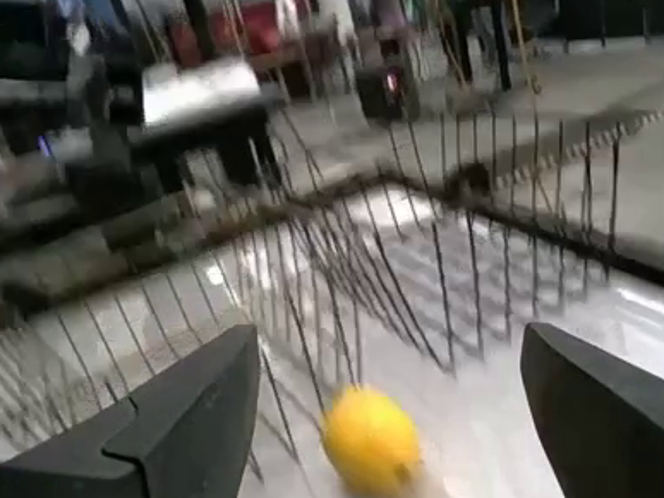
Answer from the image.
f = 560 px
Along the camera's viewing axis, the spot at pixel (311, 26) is 5.4 metres out.
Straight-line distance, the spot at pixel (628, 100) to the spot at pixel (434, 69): 1.9 metres.
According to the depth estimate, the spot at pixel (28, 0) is 0.5 metres from the camera.
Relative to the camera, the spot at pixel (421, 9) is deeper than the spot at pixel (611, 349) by 4.8 metres.
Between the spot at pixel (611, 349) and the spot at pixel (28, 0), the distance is 0.5 metres.
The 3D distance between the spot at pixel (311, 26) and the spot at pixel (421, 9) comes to 1.1 metres.
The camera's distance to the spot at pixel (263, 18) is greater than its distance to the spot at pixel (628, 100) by 1.4 metres.
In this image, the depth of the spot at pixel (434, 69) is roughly 5.3 metres.
